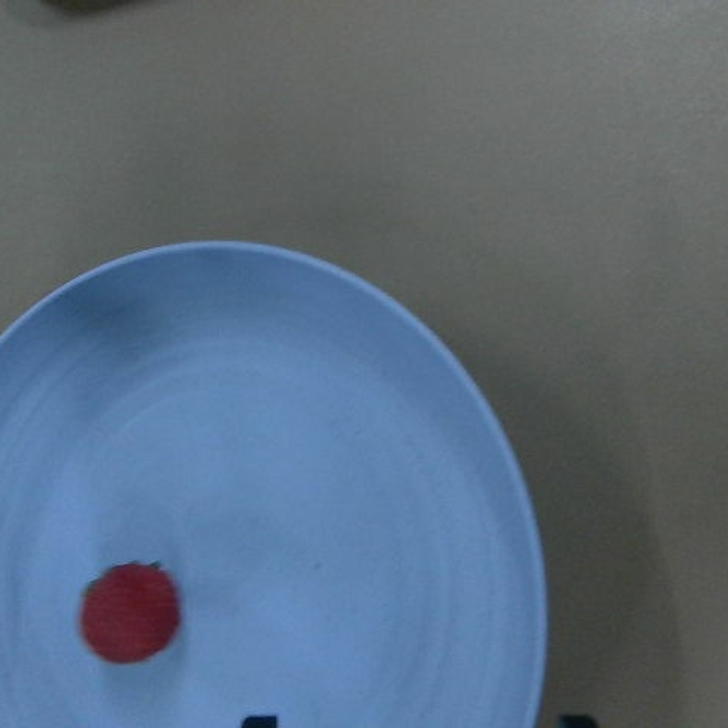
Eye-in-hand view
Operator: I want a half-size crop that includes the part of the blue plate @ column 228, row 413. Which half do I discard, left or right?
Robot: Right.
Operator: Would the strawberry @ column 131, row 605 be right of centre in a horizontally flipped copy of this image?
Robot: Yes.
